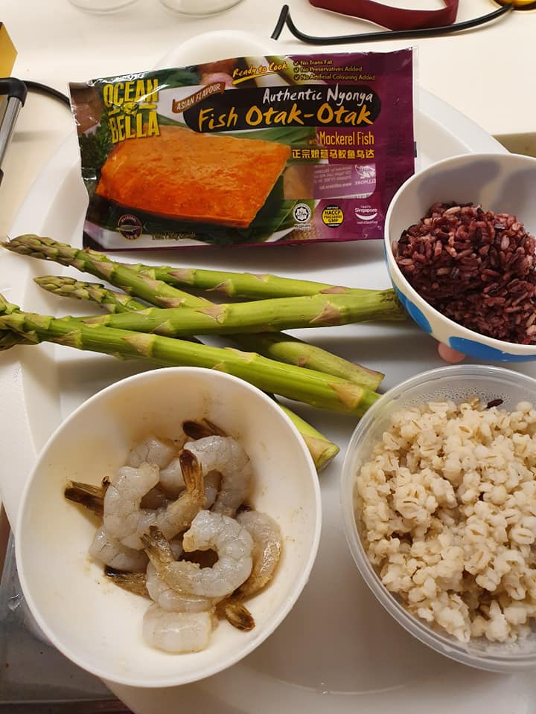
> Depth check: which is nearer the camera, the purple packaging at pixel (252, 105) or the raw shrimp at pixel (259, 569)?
raw shrimp
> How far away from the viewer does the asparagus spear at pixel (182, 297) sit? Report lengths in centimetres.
40.5
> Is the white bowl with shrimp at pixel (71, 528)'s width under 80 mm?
No.
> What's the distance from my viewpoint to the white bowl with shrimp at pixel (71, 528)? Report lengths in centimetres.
33.4
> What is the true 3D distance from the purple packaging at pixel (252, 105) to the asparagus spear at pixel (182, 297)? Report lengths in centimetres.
11.5
